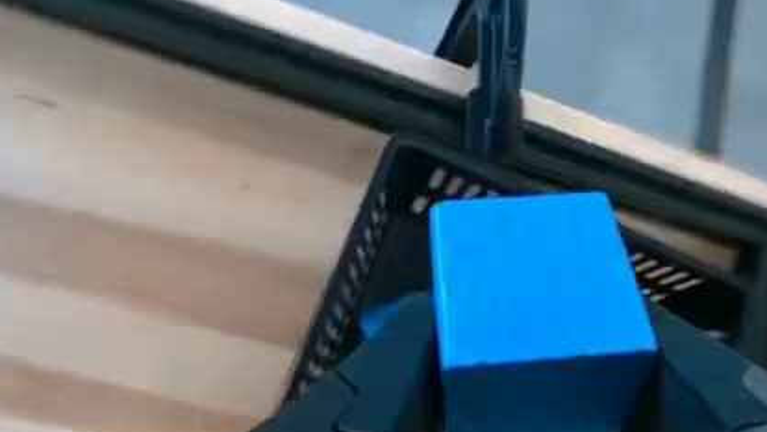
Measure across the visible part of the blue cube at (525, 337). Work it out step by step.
Real size: about 2.9 cm
Opposite edges: (438, 342), (652, 331)
Size in pixels = sqrt((652 - 438)^2 + (342 - 331)^2) = 214 px
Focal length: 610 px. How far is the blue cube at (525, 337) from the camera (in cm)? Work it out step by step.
Distance from the camera = focal length * real size / size in pixels = 610 * 2.9 / 214 = 8.3 cm
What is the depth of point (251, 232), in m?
0.24
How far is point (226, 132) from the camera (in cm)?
24.5
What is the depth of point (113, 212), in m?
0.23
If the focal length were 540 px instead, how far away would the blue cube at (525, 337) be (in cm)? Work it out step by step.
Distance from the camera = focal length * real size / size in pixels = 540 * 2.9 / 214 = 7.3 cm
